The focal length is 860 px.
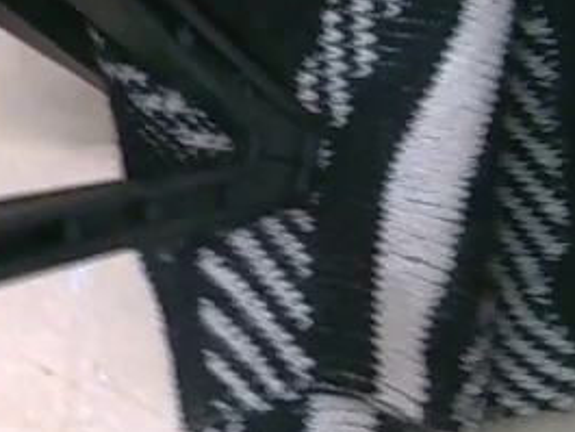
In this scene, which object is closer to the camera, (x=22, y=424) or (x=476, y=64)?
(x=476, y=64)

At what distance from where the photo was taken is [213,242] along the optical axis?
133 millimetres

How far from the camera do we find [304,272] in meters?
0.128

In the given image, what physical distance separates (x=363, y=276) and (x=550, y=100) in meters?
0.044

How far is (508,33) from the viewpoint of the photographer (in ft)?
0.486

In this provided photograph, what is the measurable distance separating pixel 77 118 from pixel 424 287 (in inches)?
4.32

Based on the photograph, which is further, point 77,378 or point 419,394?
point 77,378

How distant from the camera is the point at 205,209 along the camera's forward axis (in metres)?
0.129

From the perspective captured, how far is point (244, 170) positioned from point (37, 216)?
1.40 inches

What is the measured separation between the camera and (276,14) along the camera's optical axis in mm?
131

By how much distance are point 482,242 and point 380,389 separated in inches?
1.10

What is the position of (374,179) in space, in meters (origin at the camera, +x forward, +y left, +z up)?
(0.131, -0.012, 0.005)

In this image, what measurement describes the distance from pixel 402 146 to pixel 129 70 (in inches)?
1.69

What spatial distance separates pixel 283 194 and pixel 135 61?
0.030 metres

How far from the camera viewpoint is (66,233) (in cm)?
11.2

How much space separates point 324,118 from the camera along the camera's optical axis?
0.135 metres

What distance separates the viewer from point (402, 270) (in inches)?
5.01

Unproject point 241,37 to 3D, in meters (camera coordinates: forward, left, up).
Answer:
(0.132, 0.007, 0.027)

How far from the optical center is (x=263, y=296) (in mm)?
128

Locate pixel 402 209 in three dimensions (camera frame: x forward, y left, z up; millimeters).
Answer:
(129, -16, 1)

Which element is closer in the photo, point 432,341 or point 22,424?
point 432,341
